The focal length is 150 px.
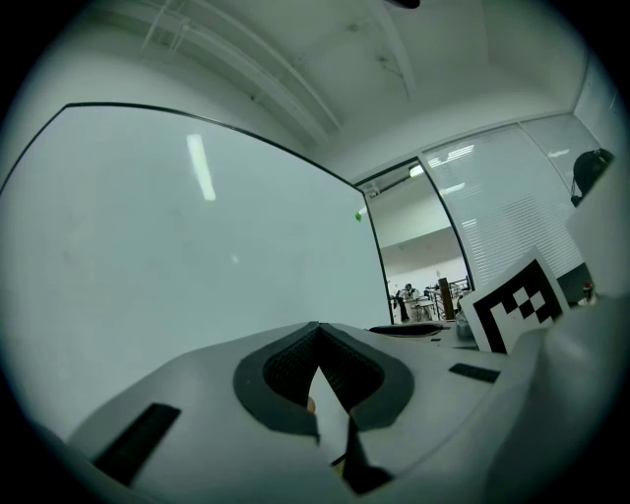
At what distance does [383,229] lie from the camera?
10.513 ft

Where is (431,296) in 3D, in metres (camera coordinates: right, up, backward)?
(2.776, -1.109, -2.990)

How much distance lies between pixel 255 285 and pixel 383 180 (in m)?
3.598

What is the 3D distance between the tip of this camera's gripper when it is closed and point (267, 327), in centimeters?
16.8

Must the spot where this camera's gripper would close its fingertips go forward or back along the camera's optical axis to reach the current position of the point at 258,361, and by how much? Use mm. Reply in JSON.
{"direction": "back", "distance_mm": 54}

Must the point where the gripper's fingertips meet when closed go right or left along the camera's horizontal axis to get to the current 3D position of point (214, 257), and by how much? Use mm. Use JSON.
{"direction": "left", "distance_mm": 173}

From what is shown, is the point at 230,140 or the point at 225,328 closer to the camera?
the point at 225,328

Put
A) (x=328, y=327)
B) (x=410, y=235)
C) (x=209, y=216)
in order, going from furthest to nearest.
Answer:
(x=410, y=235) → (x=209, y=216) → (x=328, y=327)

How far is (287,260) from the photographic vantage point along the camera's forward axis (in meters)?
0.296

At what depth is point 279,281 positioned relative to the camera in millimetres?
270

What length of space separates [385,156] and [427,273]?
3.081 metres

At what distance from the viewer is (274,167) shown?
350mm

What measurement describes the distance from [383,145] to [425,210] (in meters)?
2.137

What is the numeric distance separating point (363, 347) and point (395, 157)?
1676mm

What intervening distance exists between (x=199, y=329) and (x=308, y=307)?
196 mm

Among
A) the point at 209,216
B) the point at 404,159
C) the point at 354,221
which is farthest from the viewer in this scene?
the point at 404,159

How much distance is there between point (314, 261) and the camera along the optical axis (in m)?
0.338

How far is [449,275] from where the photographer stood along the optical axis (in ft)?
9.142

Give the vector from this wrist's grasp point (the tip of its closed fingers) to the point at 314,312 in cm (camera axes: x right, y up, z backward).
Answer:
(-1.3, -7.5, -18.5)

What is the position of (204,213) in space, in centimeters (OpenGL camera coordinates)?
(-19.5, 6.6, -21.8)

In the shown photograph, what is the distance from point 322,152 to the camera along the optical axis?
180.4 centimetres

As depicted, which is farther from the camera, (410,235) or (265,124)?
(410,235)

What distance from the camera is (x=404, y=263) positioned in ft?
11.302

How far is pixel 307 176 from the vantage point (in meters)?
0.422

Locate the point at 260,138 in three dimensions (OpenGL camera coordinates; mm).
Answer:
(-161, 323, -350)

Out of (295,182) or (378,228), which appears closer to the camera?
(295,182)

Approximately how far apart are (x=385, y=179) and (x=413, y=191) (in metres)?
0.708
